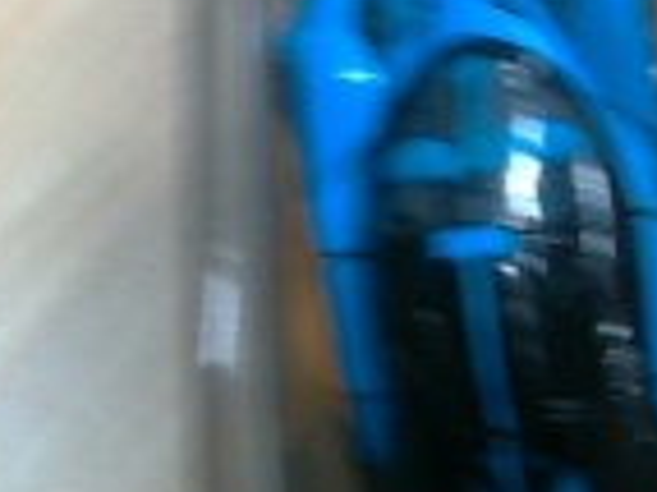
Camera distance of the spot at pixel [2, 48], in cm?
approximately 29.7 cm
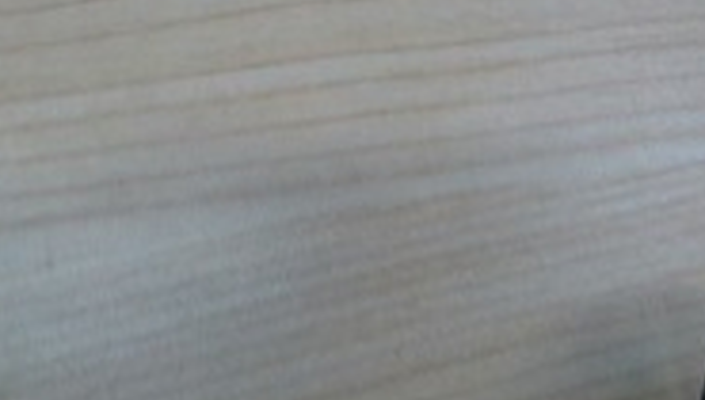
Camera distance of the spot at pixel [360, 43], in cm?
approximately 12.7 cm
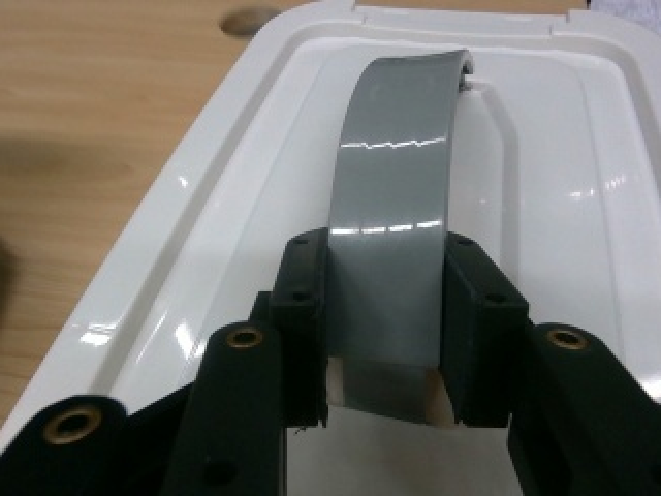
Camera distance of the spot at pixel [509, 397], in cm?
approximately 7.9 cm
